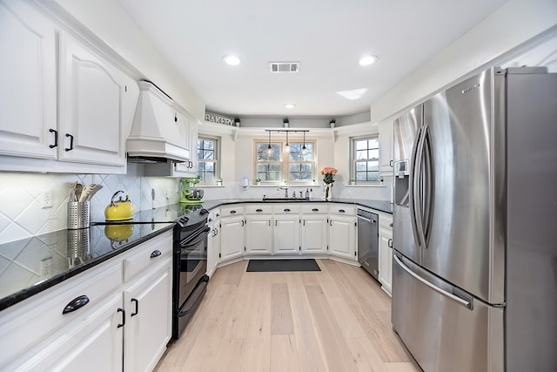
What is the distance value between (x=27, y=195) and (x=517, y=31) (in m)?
3.15

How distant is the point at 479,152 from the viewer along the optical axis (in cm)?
121

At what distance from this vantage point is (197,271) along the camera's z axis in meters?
2.35

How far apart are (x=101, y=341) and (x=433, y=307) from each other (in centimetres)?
178

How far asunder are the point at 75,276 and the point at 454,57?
2.96m

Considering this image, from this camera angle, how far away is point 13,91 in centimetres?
104

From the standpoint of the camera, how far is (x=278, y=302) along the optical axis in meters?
2.58

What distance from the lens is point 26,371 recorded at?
2.41 ft

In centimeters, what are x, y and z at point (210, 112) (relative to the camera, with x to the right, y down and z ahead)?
(-117, -125, 423)

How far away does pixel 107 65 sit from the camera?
64.8 inches

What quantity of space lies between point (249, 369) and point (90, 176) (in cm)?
181

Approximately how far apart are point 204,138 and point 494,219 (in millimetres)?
3976

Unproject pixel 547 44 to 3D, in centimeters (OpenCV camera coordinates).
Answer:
(163, -85, 149)

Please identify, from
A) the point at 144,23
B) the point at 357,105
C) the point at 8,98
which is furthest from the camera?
the point at 357,105

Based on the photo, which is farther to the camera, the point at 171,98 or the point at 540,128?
the point at 171,98

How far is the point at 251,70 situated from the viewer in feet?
8.87

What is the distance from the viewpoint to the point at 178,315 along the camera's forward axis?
191cm

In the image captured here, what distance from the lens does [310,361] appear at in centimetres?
174

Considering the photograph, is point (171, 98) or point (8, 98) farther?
point (171, 98)

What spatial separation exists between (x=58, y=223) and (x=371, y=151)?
4.16 m

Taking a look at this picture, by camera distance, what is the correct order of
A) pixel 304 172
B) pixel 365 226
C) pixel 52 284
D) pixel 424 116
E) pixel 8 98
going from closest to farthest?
pixel 52 284
pixel 8 98
pixel 424 116
pixel 365 226
pixel 304 172

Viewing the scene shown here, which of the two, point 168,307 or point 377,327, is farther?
point 377,327

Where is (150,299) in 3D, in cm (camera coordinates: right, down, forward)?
(-79, 70, 153)
